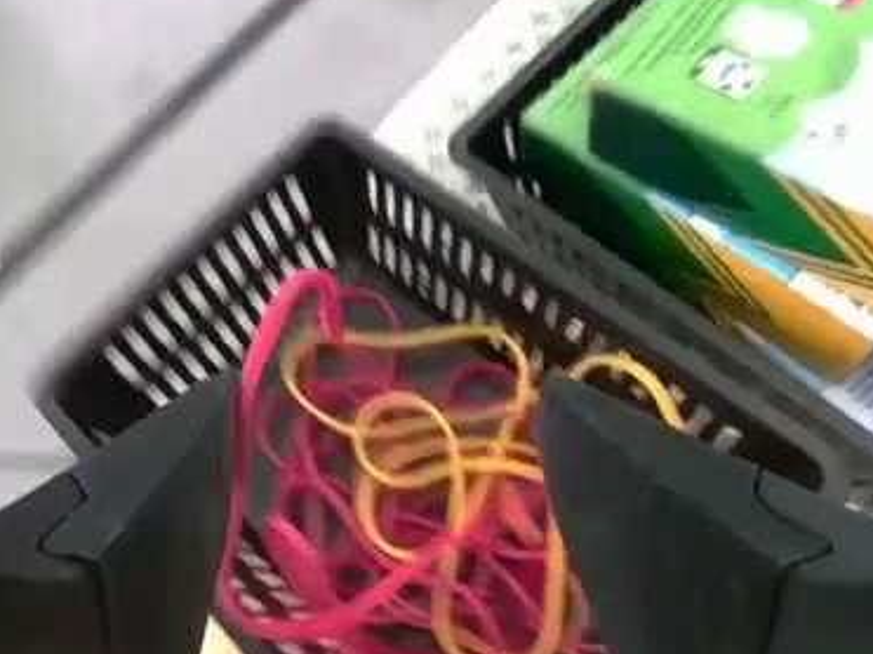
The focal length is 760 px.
<question>moving the box at column 831, row 99 right: does that increase its distance from the gripper? Return a boolean.</question>
<answer>true</answer>
<question>would the gripper's fingertips end up beyond the box at column 831, row 99 after going 12 cm forward? Return a boolean.</question>
<answer>true</answer>
<question>relative to the black basket at column 335, row 210, is the box at column 831, row 99 left or right in the picture?</question>
<answer>right</answer>
<question>Tell me whether the black basket at column 335, row 210 has to head closer to the camera or farther from the camera to reach the box at column 831, row 99.</question>
<answer>closer</answer>
